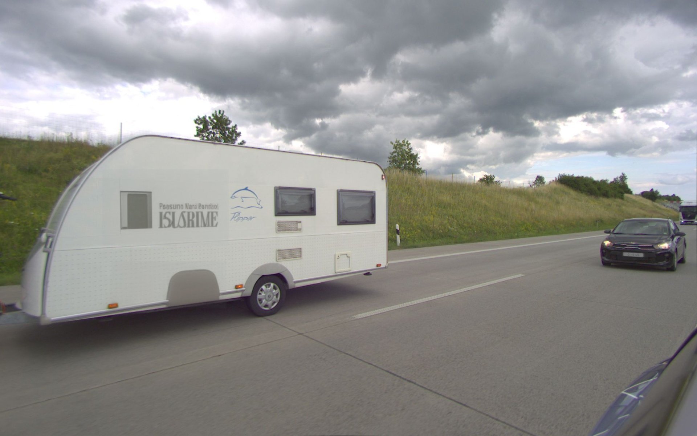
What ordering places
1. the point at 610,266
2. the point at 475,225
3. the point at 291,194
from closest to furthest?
the point at 291,194 → the point at 610,266 → the point at 475,225

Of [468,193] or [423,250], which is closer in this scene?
[423,250]

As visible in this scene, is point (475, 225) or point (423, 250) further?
point (475, 225)

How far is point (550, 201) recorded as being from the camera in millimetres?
52433

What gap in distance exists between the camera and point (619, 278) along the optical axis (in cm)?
861

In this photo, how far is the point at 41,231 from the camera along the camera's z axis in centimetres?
415

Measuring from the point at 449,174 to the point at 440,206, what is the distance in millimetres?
11509

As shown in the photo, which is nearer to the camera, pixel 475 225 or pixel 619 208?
pixel 475 225

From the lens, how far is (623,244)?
1055 cm

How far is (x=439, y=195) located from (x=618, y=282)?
2498cm

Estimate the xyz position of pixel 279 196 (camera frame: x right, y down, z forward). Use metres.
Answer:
(-0.99, -0.26, 5.53)

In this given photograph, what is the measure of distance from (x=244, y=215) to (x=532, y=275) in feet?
23.8

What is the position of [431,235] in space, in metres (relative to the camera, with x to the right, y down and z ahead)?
(5.83, 1.38, 23.83)

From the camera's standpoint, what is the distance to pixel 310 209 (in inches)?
232

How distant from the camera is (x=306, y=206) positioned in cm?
591

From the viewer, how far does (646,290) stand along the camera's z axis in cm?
714

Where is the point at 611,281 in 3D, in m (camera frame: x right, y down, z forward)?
(6.06, 1.47, 8.15)

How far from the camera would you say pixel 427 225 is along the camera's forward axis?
24.8 metres

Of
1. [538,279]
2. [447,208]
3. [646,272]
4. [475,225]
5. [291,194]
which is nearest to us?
[291,194]

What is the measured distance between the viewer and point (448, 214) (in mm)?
28534

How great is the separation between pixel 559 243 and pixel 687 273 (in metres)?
10.5

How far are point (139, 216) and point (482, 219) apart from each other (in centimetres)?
3044

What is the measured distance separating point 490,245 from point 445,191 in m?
18.5
